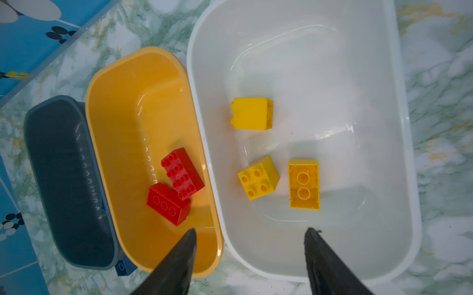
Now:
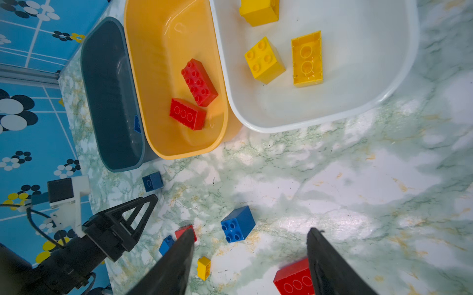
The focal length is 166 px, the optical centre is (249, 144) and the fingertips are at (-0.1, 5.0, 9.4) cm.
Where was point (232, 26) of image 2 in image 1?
[220, 128]
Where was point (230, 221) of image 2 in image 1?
out of view
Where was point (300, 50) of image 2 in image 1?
[297, 176]
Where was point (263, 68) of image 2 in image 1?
[259, 194]
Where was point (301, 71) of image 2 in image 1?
[298, 196]
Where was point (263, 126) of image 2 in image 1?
[261, 266]
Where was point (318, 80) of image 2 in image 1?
[315, 209]
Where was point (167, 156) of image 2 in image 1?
[148, 271]
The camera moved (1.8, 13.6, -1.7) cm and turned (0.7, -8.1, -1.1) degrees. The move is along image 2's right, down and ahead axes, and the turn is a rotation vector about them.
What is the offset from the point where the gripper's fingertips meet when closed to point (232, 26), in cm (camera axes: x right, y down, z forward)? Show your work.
Same point in image 1: (220, 128)
Lens distortion: small
With the camera's turn undone = (220, 128) rotated by (-0.7, 8.1, 1.1) degrees = (244, 130)
Parallax in y = 130 - 26 = 104 px
Pixels from centre = 130 - 144 = -14 px
Depth = (focal length · move down - pixels from centre · move ahead) / parallax = (166 · 13.6 - (-14) · (-1.7)) / 104 = (2257.6 - 23.8) / 104 = 2233.8 / 104 = 21.5 cm
Right of the camera ≈ -2.3 cm
Down from the camera ≈ -14.3 cm
Offset = (right, down, depth) - fingertips = (-2.3, -14.3, 21.5) - (-0.1, 5.0, 9.4) = (-2.2, -19.3, 12.1) cm
Would closing now pinch that exact spot? no
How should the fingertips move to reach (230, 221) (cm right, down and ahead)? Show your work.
Same point in image 1: out of view, so can't triangulate
Depth by eye ≈ 24.2 cm
Right of the camera ≈ -2.7 cm
Down from the camera ≈ 10.6 cm
Offset = (right, down, depth) - fingertips = (-2.7, 10.6, 24.2) - (-0.1, 5.0, 9.4) = (-2.6, 5.6, 14.8) cm
Would closing now pinch that exact spot? no
